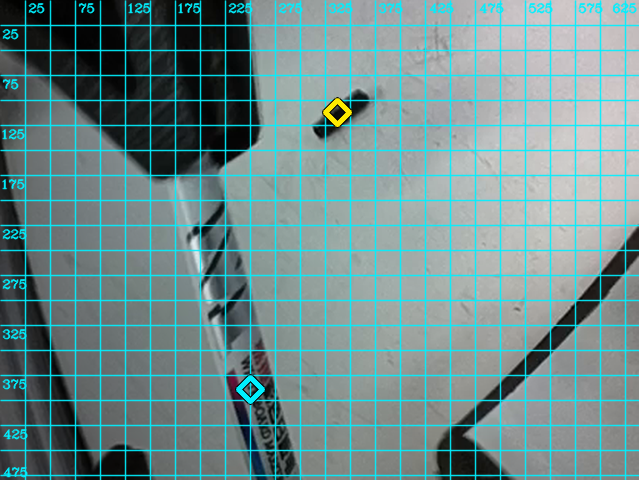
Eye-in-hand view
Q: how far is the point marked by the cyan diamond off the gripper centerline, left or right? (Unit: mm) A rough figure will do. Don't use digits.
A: Ten millimetres to the left.
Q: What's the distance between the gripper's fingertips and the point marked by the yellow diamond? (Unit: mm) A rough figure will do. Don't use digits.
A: Two hundred eighty-two millimetres.
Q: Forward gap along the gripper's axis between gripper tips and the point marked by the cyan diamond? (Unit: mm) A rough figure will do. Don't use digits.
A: Nine millimetres.
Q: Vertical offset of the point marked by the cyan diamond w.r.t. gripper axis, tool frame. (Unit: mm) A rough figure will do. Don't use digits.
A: Fourteen millimetres up.
